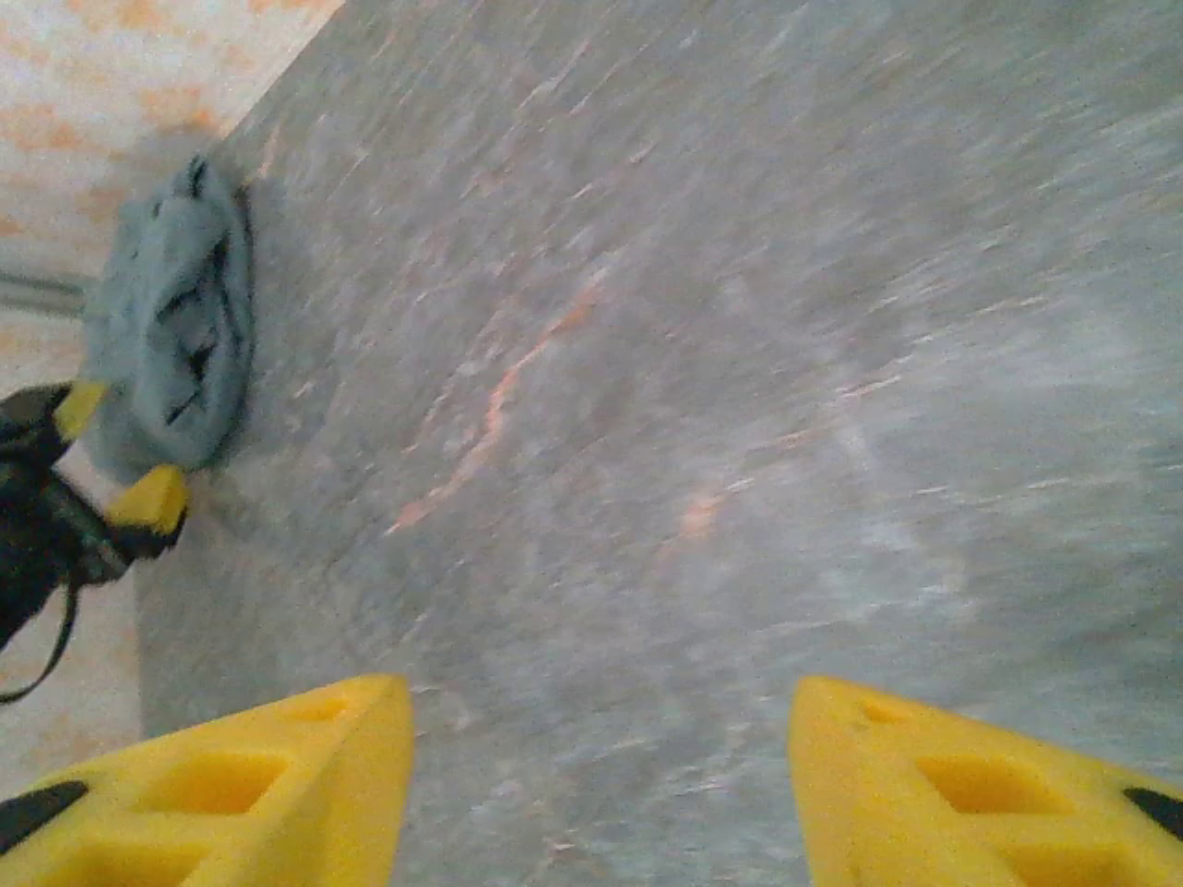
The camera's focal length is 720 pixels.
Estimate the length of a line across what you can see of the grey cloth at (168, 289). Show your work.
True size: about 18.6 cm
Endpoints: (168, 185), (168, 462)
Size in pixels = 462 - 185 = 277 px
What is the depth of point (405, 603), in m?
0.358
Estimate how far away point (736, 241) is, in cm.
25.1
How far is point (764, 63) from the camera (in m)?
0.247
